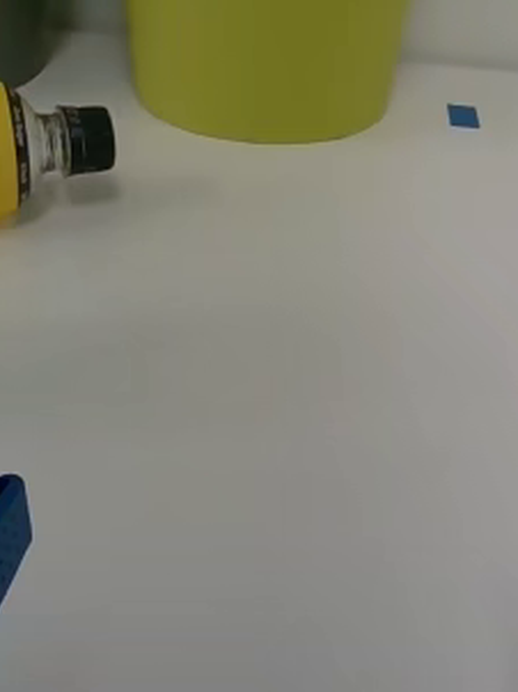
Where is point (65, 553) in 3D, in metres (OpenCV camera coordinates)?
(-0.053, 0.057, 0.269)

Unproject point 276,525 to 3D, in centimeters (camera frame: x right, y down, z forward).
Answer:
(0.6, 5.3, 27.9)

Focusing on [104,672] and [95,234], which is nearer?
[104,672]

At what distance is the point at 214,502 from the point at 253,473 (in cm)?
1.7

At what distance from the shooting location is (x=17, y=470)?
29.4 centimetres

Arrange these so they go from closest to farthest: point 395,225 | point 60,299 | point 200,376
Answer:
point 200,376, point 60,299, point 395,225

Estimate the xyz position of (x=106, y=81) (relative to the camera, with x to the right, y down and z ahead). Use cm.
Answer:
(-9.7, -16.9, 57.0)

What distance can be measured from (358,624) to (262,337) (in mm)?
132

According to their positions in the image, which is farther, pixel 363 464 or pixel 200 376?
pixel 200 376

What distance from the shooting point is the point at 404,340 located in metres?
0.358

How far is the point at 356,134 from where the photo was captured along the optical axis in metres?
0.526

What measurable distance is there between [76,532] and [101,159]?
19.9 cm

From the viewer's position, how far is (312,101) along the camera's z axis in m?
0.494

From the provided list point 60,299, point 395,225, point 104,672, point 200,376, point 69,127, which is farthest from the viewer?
point 395,225

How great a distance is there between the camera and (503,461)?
304 millimetres

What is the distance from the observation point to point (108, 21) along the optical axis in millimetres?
646

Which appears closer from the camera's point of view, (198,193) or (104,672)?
(104,672)

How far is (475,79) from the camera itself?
626 mm

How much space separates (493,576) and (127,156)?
0.305 metres

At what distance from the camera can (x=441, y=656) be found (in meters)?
0.245

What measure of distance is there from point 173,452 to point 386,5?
30.2cm

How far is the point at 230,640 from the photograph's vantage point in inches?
9.74

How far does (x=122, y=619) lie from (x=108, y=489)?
0.048 meters
